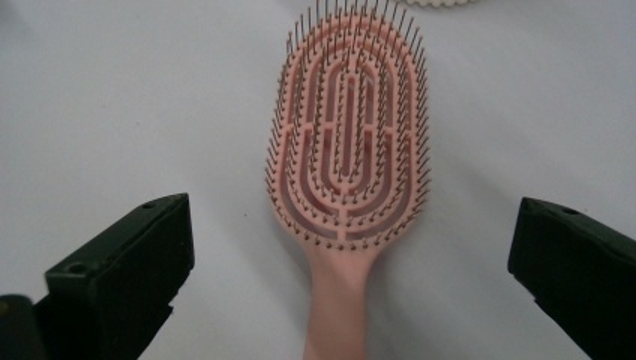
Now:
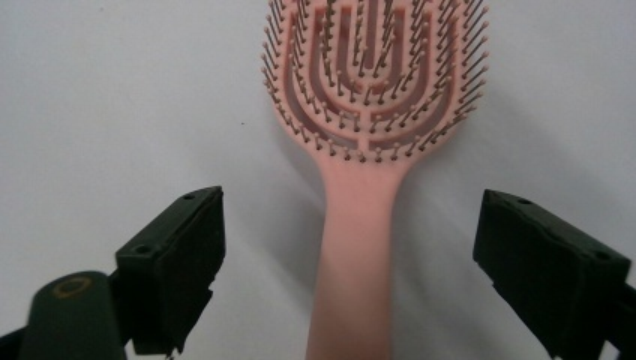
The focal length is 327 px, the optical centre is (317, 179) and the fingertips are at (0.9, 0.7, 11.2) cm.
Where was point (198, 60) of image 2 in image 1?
[212, 166]
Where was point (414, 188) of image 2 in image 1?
[383, 271]
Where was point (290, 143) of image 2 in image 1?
[284, 234]
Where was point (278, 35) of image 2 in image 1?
[276, 147]
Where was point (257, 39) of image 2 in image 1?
[261, 157]
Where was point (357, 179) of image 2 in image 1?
[337, 263]
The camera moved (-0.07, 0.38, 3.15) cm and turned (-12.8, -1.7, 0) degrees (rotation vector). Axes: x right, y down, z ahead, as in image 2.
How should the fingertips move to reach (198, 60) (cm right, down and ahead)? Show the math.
In image 1: (212, 166)
Lens distortion: small
Without the rotation = (212, 166) rotated by (12.8, 1.7, 0) degrees = (219, 91)
Disparity in y = 91 - 60 = 31 px
Pixels from centre = 91 - 179 = -88 px
Depth = (focal length · move down - pixels from centre · move ahead) / disparity = (327 · 0.38 - (-88) · 3.15) / 31 = (124.26 - (-277.2)) / 31 = 401.46 / 31 = 13.0 cm
Right of the camera = (x - centre x) · depth / focal length = (198 - 317) · 13.0 / 327 = -4.7 cm
Down from the camera = (y - centre y) · depth / focal length = (60 - 179) · 13.0 / 327 = -4.7 cm
Offset = (right, down, depth) - fingertips = (-4.7, -4.7, 13.0) - (0.9, 0.7, 11.2) = (-5.6, -5.4, 1.8) cm
Between the fingers? no
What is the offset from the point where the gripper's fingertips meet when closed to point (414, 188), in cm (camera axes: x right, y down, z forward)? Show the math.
In image 1: (383, 271)
Lens distortion: small
Without the rotation = (383, 271) rotated by (12.8, 1.7, 0) degrees = (391, 196)
Disparity in x = 391 - 414 = -23 px
Pixels from centre = 391 - 317 = 74 px
Depth = (focal length · move right - pixels from centre · move ahead) / disparity = (327 · (-0.07) - 74 · 3.15) / (-23) = (-22.89 - 233.1) / (-23) = -255.99 / (-23) = 11.1 cm
Right of the camera = (x - centre x) · depth / focal length = (414 - 317) · 11.1 / 327 = 3.3 cm
Down from the camera = (y - centre y) · depth / focal length = (188 - 179) · 11.1 / 327 = 0.3 cm
Offset = (right, down, depth) - fingertips = (3.3, 0.3, 11.1) - (0.9, 0.7, 11.2) = (2.4, -0.4, -0.1) cm
Between the fingers? maybe
